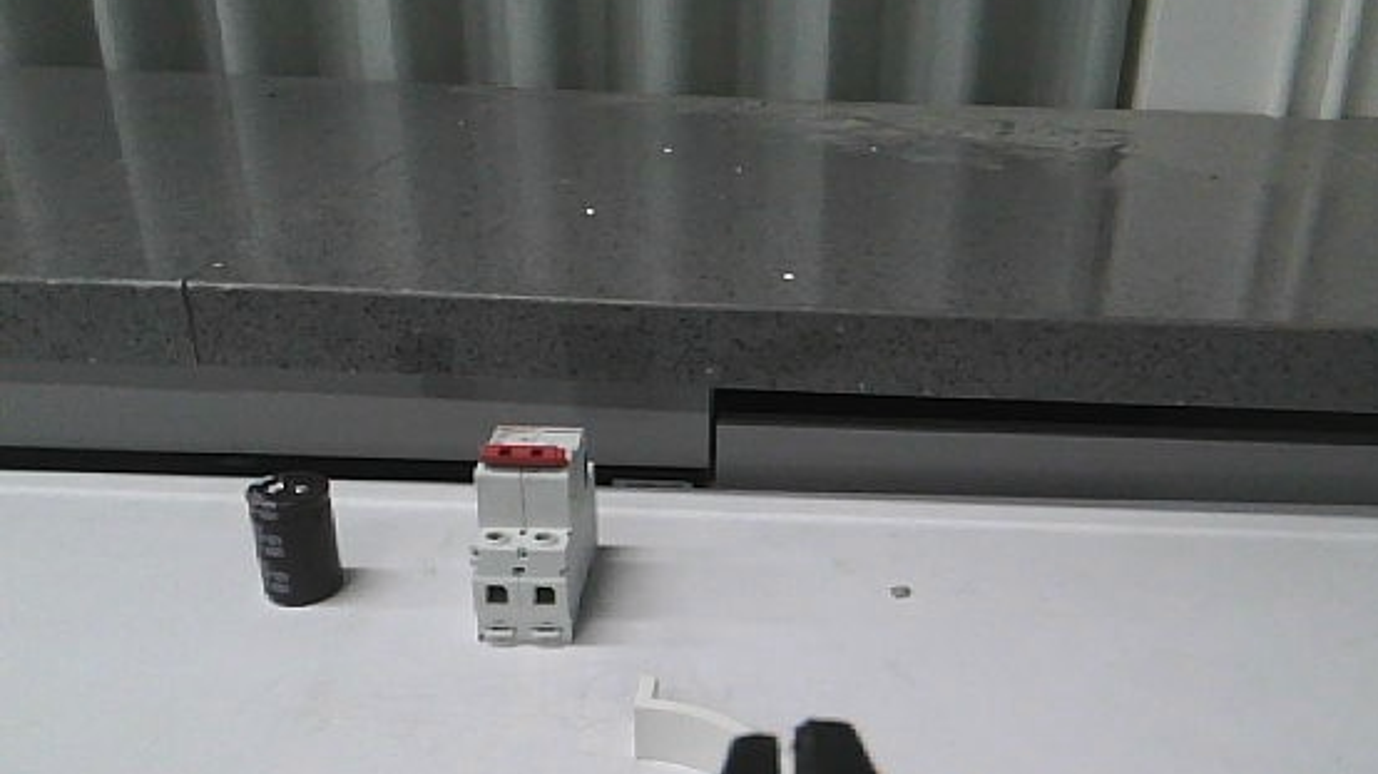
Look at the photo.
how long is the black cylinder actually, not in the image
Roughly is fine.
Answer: about 5 centimeters
